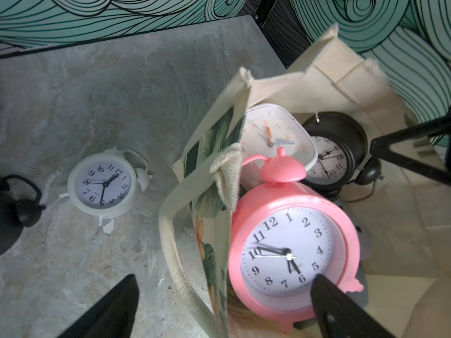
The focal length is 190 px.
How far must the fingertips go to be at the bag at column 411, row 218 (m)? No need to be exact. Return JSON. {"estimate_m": 0.23}
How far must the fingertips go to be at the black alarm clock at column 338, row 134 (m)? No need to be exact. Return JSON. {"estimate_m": 0.20}
